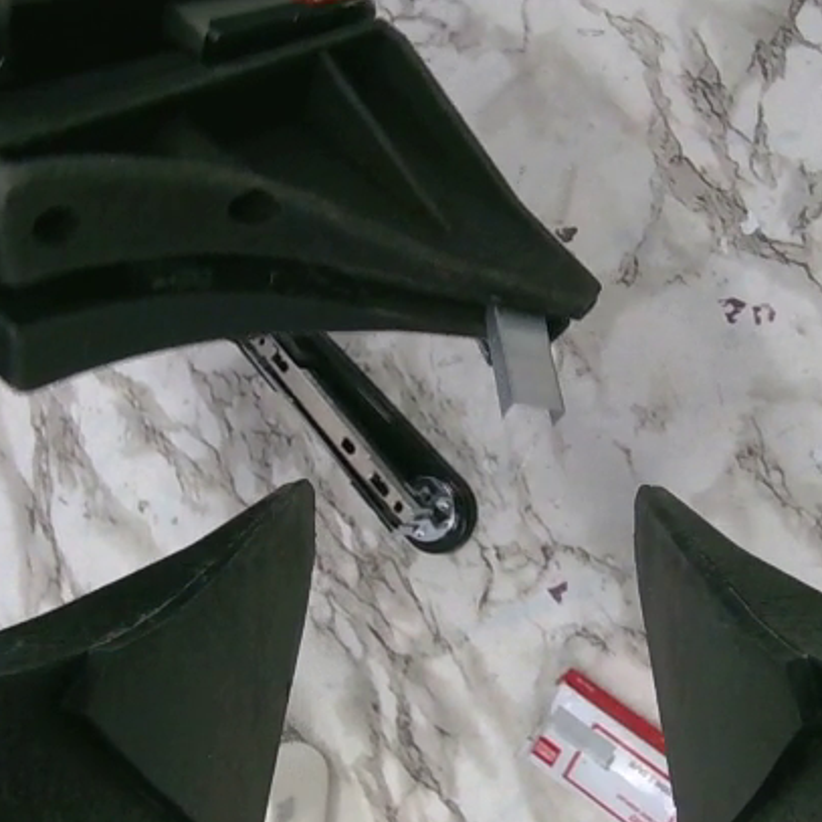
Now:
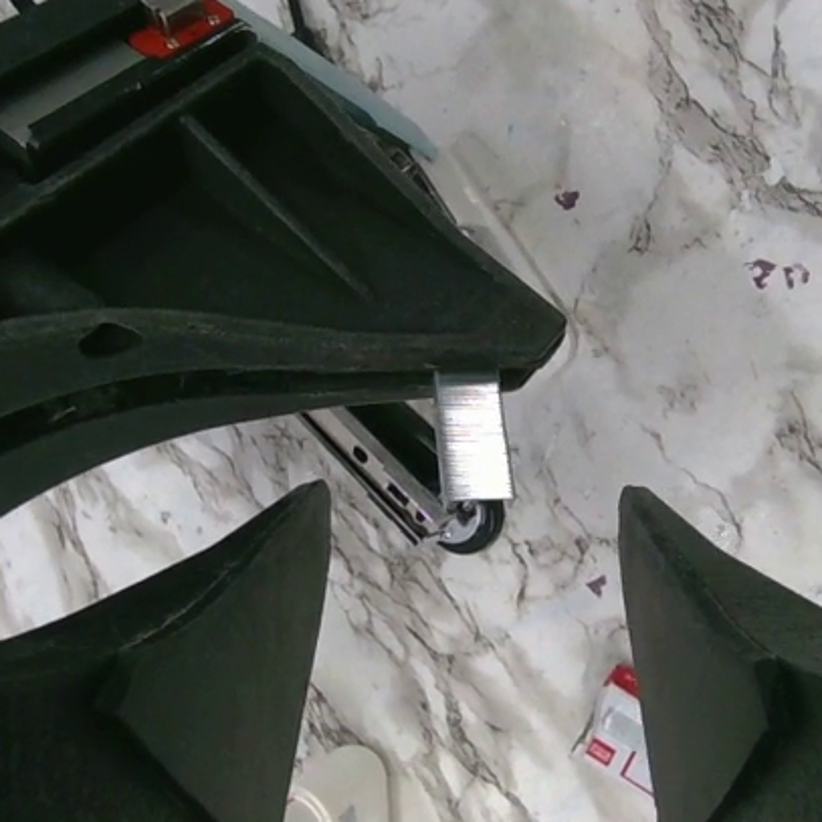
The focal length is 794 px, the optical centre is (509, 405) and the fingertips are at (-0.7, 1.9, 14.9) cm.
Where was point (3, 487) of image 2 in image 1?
[89, 342]
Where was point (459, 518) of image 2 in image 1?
[433, 519]
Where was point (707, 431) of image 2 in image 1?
[674, 449]
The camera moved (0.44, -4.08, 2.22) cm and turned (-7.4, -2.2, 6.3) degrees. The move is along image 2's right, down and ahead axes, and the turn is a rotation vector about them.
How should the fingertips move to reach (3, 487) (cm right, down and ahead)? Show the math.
In image 1: (89, 342)
Lens distortion: small
Corrected for the turn = (89, 342) rotated by (7.4, 2.2, -6.3) degrees = (111, 285)
Disparity in y = 285 − 487 = -202 px
Pixels from centre = 285 − 405 = -120 px
Depth = (focal length × move down − pixels from centre × move ahead) / disparity = (794 × (-4.08) − (-120) × 2.22) / (-202) = (-3239.52 − (-266.4)) / (-202) = -2973.12 / (-202) = 14.7 cm
Right of the camera = (x − centre x) × depth / focal length = (3 − 509) × 14.7 / 794 = -9.4 cm
Down from the camera = (y − centre y) × depth / focal length = (487 − 405) × 14.7 / 794 = 1.5 cm
From the fingertips = (right, down, depth) − fingertips = (-9.4, 1.5, 14.7) − (-0.7, 1.9, 14.9) = (-8.7, -0.4, -0.2) cm
If I closed now, would that point be between the fingertips? no
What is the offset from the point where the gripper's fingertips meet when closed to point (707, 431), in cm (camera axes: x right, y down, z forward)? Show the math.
In image 1: (674, 449)
Lens distortion: small
Corrected for the turn = (674, 449) rotated by (7.4, 2.2, -6.3) degrees = (705, 326)
Disparity in y = 326 − 431 = -105 px
Pixels from centre = 326 − 405 = -79 px
Depth = (focal length × move down − pixels from centre × move ahead) / disparity = (794 × (-4.08) − (-79) × 2.22) / (-105) = (-3239.52 − (-175.38)) / (-105) = -3064.14 / (-105) = 29.2 cm
Right of the camera = (x − centre x) × depth / focal length = (707 − 509) × 29.2 / 794 = 7.3 cm
Down from the camera = (y − centre y) × depth / focal length = (431 − 405) × 29.2 / 794 = 1.0 cm
From the fingertips = (right, down, depth) − fingertips = (7.3, 1.0, 29.2) − (-0.7, 1.9, 14.9) = (8.0, -0.9, 14.3) cm
If I closed now, would that point be between the fingertips? no
